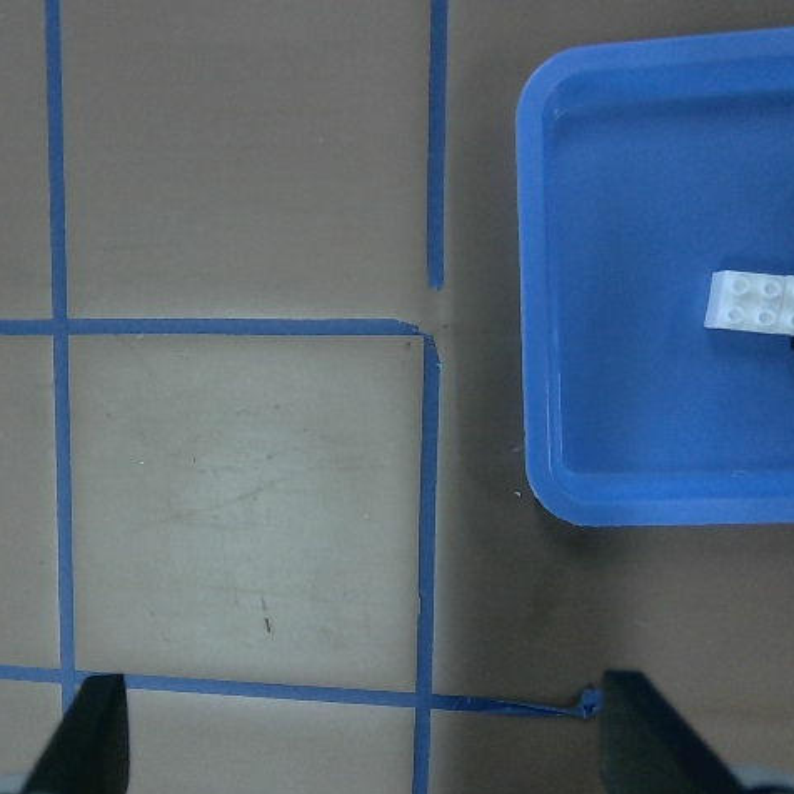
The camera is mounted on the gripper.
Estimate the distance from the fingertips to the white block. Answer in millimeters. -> 375
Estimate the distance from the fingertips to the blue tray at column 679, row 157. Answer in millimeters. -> 402
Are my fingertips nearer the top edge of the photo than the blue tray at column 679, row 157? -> no
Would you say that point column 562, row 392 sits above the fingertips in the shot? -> yes
